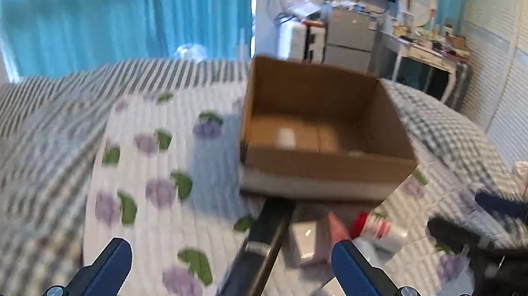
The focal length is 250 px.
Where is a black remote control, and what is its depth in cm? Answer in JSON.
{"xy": [241, 288], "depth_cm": 22.5}
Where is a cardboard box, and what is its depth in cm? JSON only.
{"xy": [323, 133], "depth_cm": 39.5}
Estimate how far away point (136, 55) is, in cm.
166.0
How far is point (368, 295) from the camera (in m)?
0.069
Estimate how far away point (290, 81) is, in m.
0.366
